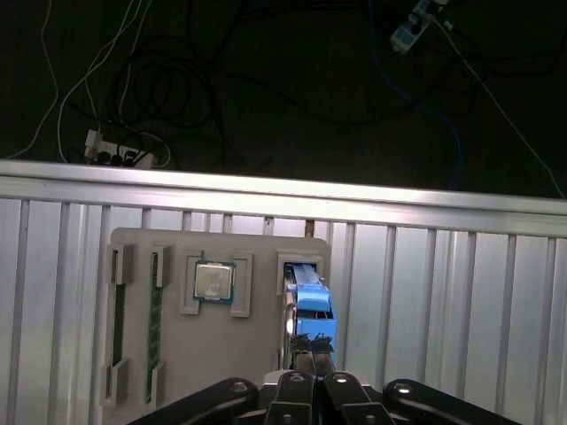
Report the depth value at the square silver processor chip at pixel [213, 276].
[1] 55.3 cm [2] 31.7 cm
[2]
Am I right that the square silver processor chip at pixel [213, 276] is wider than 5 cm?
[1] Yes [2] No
[2]
